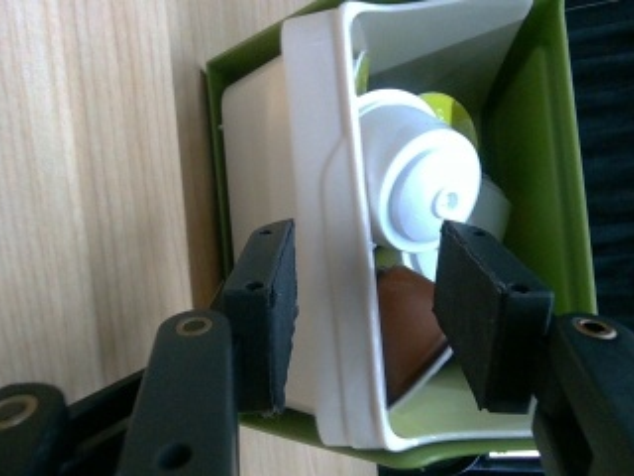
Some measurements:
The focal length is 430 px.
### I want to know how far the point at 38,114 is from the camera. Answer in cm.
9.3 cm from the camera.

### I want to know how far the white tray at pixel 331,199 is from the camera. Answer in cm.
9.8 cm from the camera.

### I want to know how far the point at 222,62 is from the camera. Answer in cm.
16.3 cm from the camera.

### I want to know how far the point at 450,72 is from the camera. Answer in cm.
17.2 cm from the camera.

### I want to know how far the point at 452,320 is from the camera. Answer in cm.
8.9 cm from the camera.

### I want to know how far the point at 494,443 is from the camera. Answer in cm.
10.4 cm from the camera.

